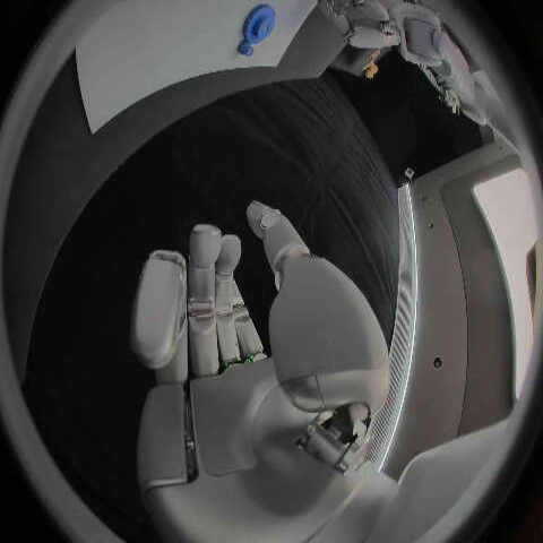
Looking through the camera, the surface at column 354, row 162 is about 119.0 centimeters away.
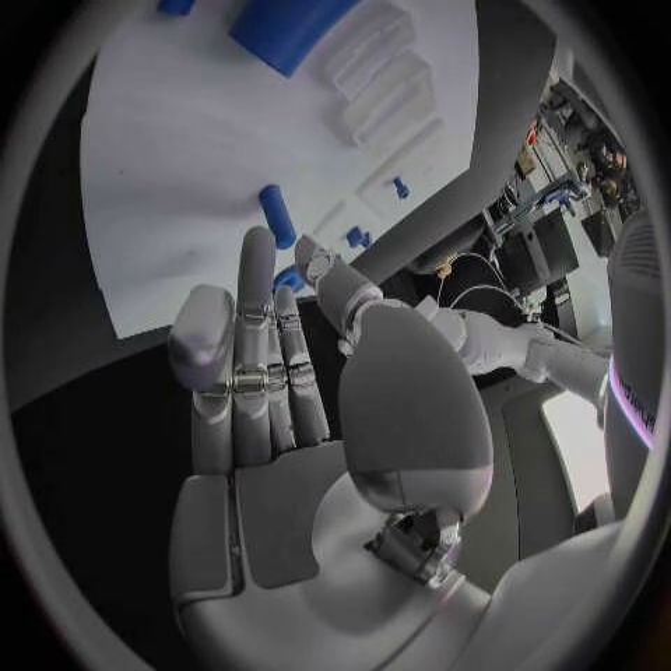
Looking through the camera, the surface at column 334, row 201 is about 18.0 centimeters away.
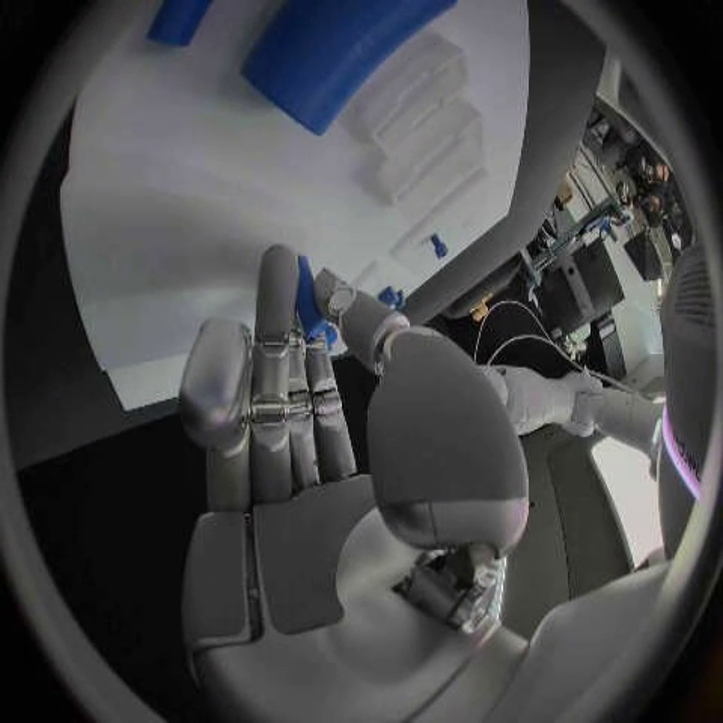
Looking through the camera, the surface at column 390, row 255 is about 18.9 centimeters away.
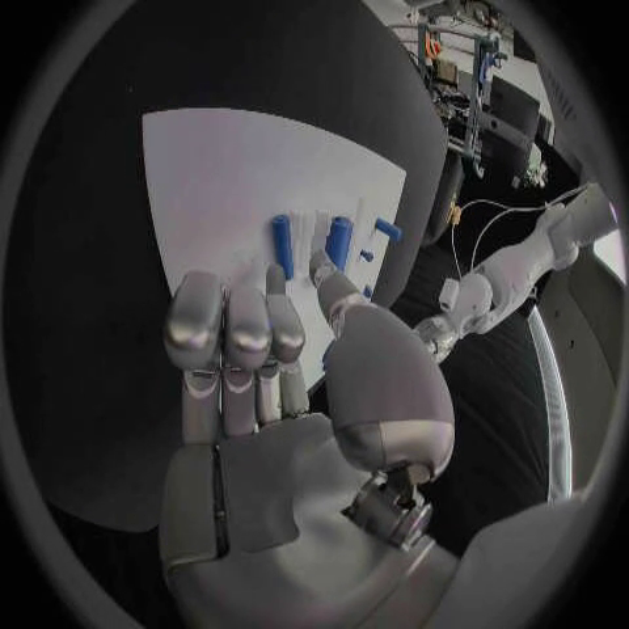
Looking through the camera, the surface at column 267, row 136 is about 9.9 centimeters away.
